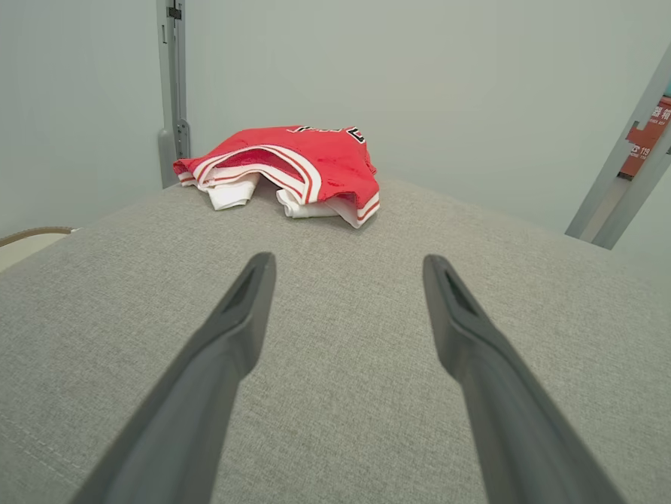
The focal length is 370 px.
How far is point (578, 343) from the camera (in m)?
0.29
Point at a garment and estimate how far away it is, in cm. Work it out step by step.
Pixel: (310, 158)
Opposite edges: (175, 172), (373, 178)
Size in the image = sqrt((373 - 175)^2 + (178 - 172)^2) = 198 px
Real size: about 23.2 cm
Distance = focal length * real size / size in the image = 370 * 23.2 / 198 = 43.4 cm
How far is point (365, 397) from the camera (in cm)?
23.0
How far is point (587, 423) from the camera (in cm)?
23.5
